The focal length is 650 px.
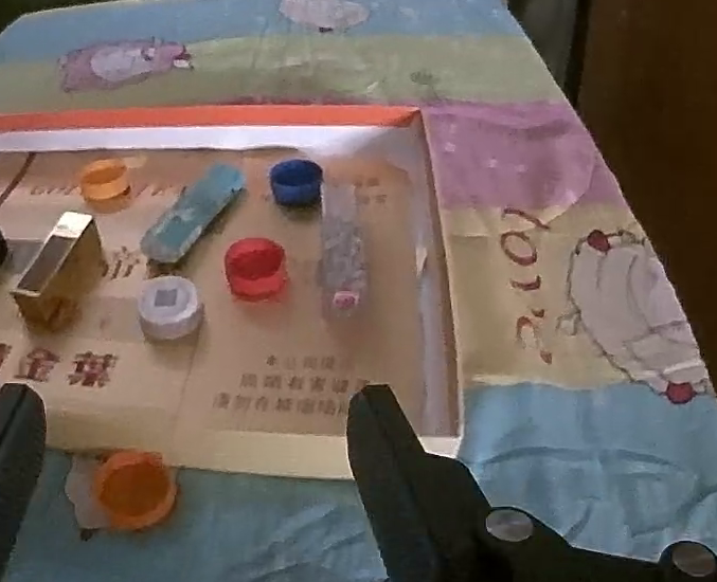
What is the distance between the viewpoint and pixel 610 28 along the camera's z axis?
3.281 feet

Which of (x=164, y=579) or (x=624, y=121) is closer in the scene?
(x=164, y=579)

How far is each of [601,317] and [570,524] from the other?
11.5 cm

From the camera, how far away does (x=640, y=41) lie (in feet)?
2.899

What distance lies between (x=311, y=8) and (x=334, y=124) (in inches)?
10.54

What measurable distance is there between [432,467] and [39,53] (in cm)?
59.7

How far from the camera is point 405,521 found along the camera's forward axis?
90 millimetres

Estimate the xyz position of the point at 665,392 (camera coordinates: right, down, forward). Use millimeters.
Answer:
(147, 49, 283)

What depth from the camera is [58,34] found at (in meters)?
0.571

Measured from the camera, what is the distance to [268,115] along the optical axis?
15.22 inches

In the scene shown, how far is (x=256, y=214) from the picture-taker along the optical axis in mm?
357

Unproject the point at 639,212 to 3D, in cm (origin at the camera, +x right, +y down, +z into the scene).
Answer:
(43.4, -10.7, 93.0)

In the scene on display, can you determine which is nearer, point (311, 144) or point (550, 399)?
point (550, 399)

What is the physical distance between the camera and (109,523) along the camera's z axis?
22.6cm

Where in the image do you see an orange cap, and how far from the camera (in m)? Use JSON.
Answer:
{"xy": [133, 487], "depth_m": 0.230}

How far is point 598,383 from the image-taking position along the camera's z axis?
286 millimetres

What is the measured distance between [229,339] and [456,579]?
0.753 feet

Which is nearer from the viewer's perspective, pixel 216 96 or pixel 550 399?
pixel 550 399
